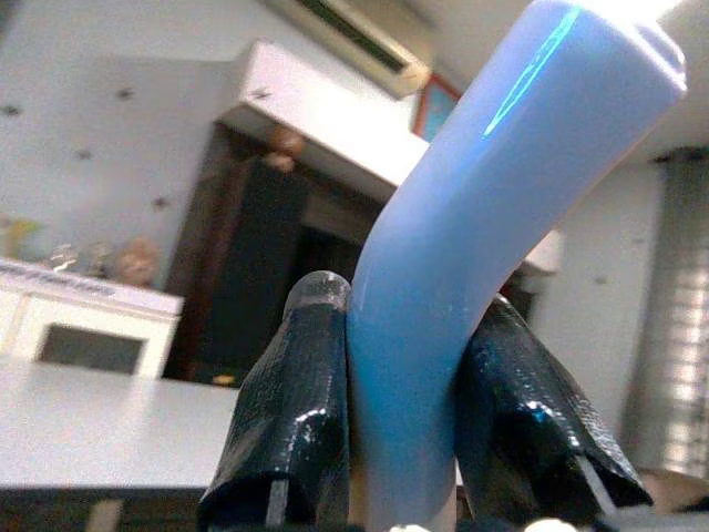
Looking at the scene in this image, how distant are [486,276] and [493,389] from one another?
16 mm

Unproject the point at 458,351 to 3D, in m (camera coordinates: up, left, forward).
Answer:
(-0.014, -0.016, 0.070)

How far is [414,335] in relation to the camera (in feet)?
0.224

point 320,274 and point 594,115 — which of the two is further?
point 320,274

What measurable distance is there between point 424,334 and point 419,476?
0.085 feet

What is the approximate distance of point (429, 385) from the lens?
0.231 feet

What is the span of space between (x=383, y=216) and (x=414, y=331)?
19 mm

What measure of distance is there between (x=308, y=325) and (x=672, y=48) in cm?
6.7

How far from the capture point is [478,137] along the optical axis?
0.064m

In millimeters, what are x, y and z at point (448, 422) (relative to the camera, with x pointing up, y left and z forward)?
(-26, -15, 73)

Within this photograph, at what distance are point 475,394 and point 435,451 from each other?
0.051 ft

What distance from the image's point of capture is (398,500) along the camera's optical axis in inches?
3.01

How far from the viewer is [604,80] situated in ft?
0.199

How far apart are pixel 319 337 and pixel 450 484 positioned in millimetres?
38

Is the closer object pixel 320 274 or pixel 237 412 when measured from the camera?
pixel 237 412

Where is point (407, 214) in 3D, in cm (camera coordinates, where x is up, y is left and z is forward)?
(0.7, -0.8, 6.8)

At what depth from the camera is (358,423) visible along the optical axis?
74 mm

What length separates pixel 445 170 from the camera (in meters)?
0.066

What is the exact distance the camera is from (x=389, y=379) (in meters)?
0.070

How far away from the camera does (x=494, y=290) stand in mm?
70
